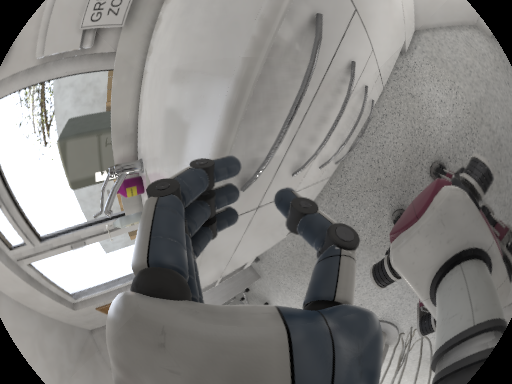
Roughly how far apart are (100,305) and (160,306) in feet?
7.29

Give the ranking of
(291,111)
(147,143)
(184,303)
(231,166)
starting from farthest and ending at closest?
1. (147,143)
2. (291,111)
3. (231,166)
4. (184,303)

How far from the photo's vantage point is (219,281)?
1172 millimetres

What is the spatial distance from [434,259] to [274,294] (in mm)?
1637

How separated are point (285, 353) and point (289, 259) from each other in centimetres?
141.8

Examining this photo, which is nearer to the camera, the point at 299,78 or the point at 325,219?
the point at 325,219

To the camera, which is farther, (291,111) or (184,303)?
(291,111)

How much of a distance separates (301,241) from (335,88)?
108.6cm

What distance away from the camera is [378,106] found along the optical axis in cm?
63.7

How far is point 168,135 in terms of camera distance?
0.25 metres

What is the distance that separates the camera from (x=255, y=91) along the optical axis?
0.601 ft

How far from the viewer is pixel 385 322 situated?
2.397 feet

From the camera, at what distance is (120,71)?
32.9cm

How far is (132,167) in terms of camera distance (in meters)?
0.48

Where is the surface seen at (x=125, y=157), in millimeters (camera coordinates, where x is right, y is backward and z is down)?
(-533, -552, -141)

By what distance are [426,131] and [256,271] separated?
1.82 metres

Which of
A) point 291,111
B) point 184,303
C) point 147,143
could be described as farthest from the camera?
point 147,143

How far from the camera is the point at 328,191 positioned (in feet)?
3.17

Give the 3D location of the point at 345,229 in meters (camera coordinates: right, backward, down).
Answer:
(0.053, -0.090, 0.022)

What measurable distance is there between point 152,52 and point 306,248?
1348 mm

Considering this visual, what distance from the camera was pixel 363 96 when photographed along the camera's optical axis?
0.40 meters

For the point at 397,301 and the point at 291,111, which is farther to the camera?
the point at 397,301

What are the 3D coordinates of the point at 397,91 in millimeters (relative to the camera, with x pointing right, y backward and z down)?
(696, -536, -494)
